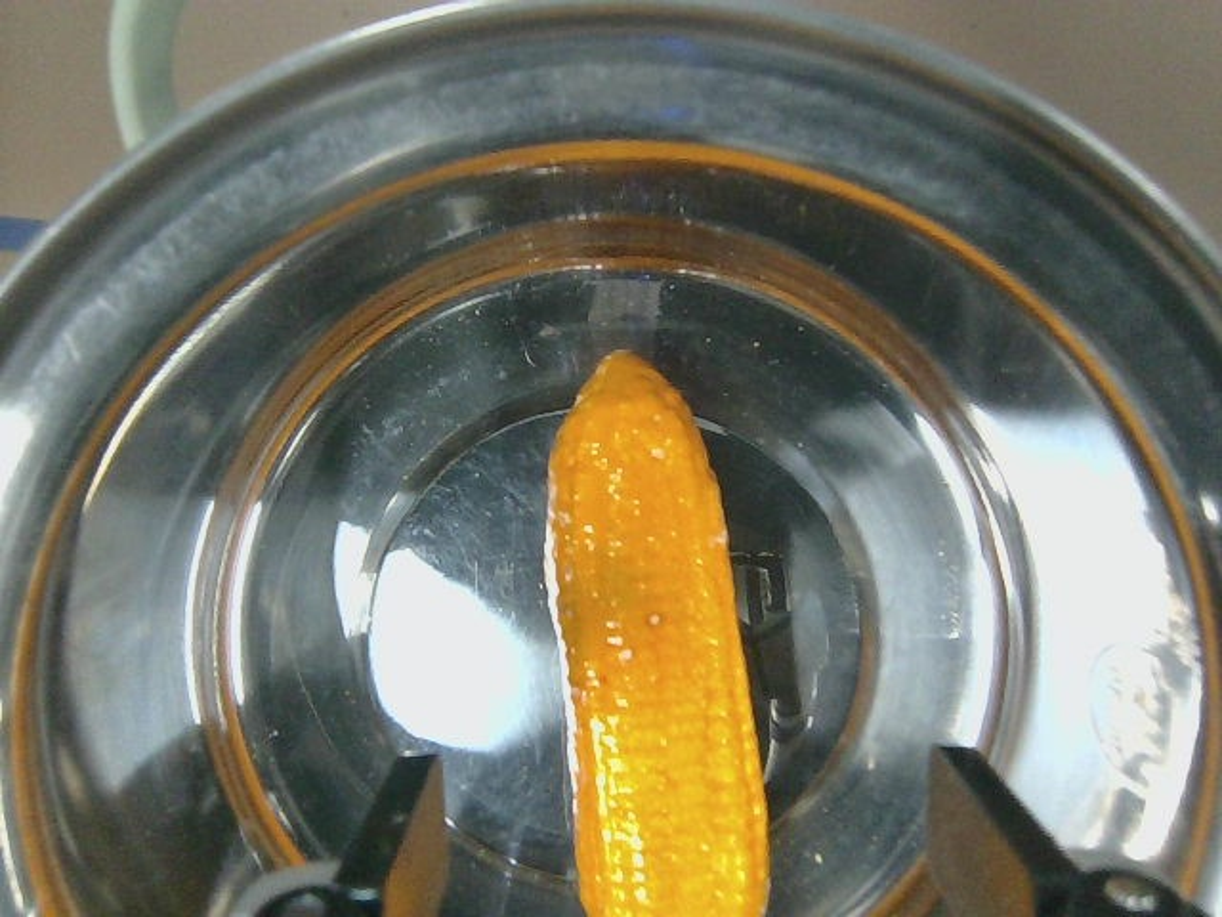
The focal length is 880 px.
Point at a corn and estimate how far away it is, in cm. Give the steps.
Location: (663, 755)
Endpoints: (561, 646), (738, 629)
Apparent size = √((738 - 561)² + (646 - 629)²) = 178 px
True size ≈ 3.7 cm
Distance from the camera = focal length · true size / apparent size = 880 · 3.7 / 178 = 18.3 cm
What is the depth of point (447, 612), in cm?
22.8
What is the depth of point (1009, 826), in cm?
12.1
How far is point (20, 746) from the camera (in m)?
0.152
